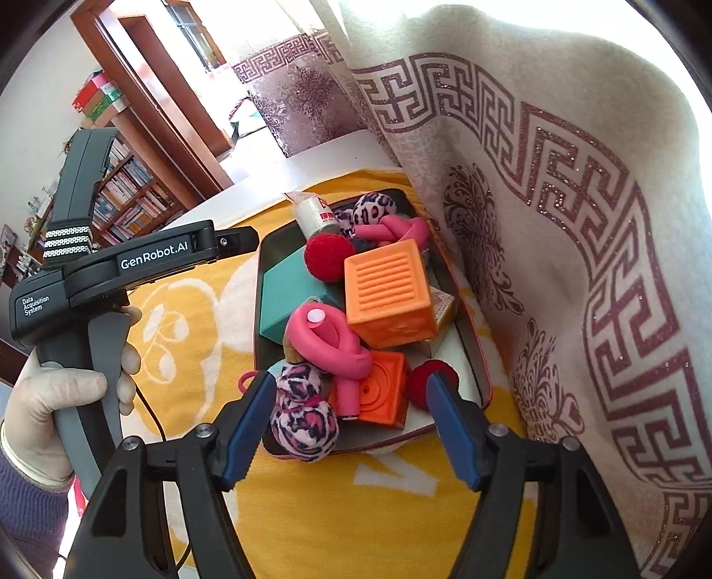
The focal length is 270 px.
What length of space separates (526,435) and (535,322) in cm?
10.1

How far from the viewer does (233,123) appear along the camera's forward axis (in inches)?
95.48

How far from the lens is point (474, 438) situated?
7.0 centimetres

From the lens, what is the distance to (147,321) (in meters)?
0.411

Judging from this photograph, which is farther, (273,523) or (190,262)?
(273,523)

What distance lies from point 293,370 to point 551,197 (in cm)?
17.4

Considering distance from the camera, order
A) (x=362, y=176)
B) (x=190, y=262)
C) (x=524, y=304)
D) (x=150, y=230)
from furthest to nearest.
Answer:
(x=150, y=230) > (x=362, y=176) > (x=524, y=304) > (x=190, y=262)

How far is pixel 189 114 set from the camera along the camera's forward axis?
181.6cm

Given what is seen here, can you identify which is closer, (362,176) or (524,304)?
(524,304)

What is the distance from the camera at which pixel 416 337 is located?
0.625ft

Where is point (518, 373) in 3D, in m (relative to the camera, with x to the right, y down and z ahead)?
(0.128, 0.052, 0.175)

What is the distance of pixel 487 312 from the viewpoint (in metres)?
0.232

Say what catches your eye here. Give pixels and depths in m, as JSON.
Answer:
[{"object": "patterned curtain", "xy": [556, 222], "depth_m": 0.091}]

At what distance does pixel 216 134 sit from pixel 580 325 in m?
3.081

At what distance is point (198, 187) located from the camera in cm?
154.9

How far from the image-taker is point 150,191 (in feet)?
4.258

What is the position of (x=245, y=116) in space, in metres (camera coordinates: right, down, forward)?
(-1.211, -2.167, 2.431)

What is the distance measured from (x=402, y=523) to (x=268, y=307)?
233 millimetres
